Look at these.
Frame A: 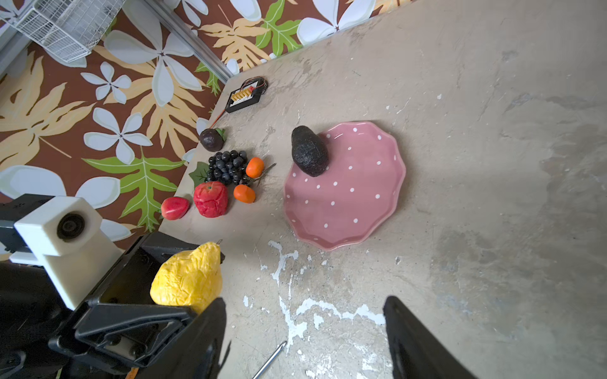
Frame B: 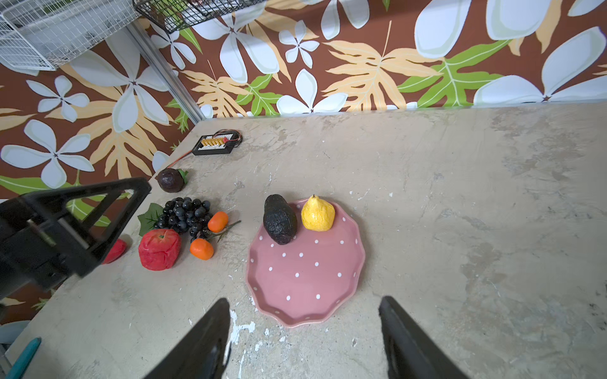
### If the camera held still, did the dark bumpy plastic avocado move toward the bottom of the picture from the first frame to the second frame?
yes

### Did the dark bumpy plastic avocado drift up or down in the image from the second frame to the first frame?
up

